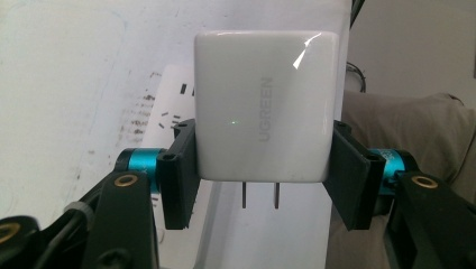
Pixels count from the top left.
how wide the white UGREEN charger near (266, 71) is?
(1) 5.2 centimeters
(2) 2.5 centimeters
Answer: 1
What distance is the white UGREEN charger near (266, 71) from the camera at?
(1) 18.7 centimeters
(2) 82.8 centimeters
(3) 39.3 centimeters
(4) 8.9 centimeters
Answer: 4
